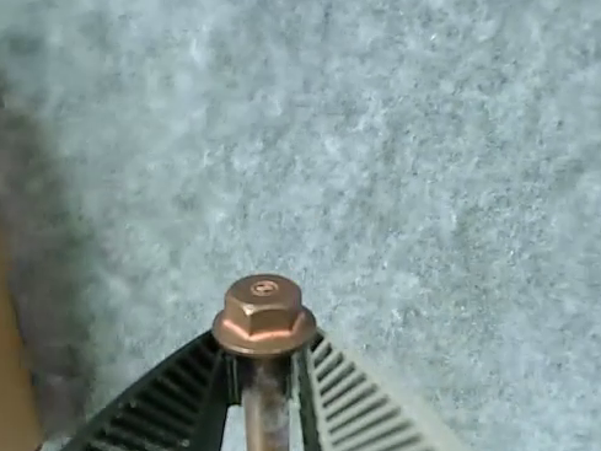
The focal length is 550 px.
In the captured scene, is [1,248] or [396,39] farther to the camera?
[1,248]

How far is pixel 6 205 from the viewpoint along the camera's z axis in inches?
6.65

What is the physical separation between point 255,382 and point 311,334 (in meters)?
0.02

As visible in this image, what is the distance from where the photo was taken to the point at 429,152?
0.510 feet

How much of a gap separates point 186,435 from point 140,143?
94 millimetres

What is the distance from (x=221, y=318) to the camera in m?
0.12

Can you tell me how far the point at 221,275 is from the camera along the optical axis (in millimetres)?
172

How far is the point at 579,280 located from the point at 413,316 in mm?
49

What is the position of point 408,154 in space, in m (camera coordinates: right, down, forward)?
(0.030, -0.020, 0.156)

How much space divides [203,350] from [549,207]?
4.13 inches

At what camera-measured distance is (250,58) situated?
0.15m

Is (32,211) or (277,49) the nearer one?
(277,49)

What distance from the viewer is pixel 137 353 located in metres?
0.18

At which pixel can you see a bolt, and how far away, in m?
[266,320], 0.112 m

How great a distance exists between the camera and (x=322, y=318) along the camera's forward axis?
174 mm

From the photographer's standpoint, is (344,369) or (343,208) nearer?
(344,369)

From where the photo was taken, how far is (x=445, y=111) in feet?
0.50

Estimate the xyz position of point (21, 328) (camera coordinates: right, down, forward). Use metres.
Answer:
(-0.094, 0.035, 0.184)
